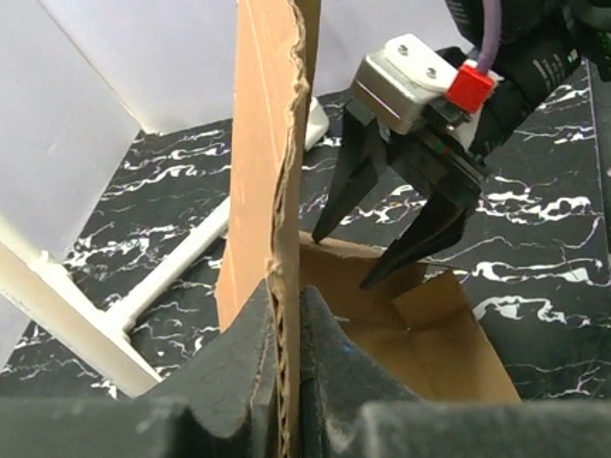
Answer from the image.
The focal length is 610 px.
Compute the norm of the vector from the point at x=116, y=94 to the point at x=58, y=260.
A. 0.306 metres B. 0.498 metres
A
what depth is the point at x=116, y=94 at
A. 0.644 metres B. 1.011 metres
B
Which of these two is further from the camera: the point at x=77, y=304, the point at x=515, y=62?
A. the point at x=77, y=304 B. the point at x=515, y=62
A
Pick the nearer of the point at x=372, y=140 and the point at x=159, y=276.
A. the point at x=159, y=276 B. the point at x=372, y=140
B
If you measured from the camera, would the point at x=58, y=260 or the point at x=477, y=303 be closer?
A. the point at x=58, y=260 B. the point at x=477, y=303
B
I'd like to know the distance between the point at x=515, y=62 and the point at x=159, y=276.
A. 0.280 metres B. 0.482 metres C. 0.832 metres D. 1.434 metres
B
